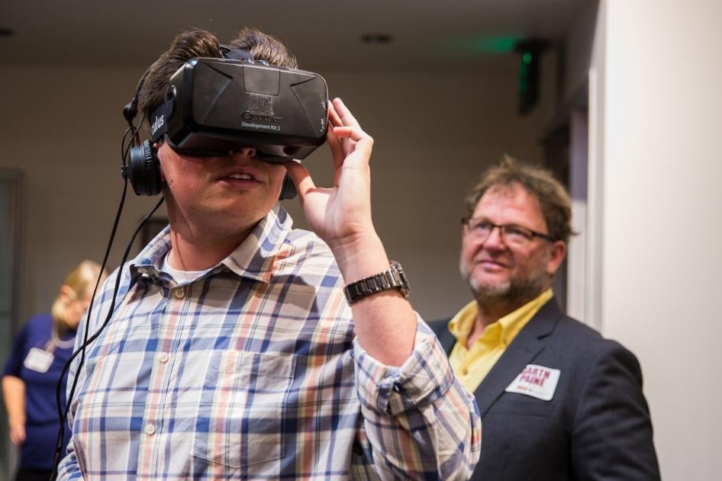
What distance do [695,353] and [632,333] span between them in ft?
0.75

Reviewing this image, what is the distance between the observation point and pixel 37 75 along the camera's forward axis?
189 inches

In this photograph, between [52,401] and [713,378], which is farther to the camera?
[52,401]

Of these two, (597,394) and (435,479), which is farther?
(597,394)

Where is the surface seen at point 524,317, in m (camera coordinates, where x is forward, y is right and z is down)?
(1.89, 0.39, 0.18)

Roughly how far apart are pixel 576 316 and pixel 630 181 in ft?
3.42

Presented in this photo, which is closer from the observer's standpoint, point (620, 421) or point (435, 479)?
point (435, 479)

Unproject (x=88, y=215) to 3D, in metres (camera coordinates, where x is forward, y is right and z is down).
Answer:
(4.85, -1.64, -0.15)

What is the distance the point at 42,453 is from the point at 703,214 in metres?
2.67

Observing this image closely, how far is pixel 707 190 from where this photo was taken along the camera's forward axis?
9.14 feet

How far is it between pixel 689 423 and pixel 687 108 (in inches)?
43.4

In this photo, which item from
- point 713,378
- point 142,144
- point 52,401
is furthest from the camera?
point 52,401

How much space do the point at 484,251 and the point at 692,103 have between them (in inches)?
50.1

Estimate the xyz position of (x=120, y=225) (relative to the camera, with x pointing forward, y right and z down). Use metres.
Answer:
(4.62, -1.38, -0.09)

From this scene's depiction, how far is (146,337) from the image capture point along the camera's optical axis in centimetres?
100

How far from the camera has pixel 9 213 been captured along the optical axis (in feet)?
14.7

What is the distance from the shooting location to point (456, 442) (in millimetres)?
805

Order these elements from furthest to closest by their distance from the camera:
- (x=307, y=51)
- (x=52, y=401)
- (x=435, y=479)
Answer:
1. (x=307, y=51)
2. (x=52, y=401)
3. (x=435, y=479)

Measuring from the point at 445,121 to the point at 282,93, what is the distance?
406 cm

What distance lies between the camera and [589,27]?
3.17m

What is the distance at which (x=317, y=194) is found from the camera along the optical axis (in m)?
0.88

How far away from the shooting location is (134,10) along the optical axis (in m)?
3.49

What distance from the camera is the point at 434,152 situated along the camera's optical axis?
4.84m
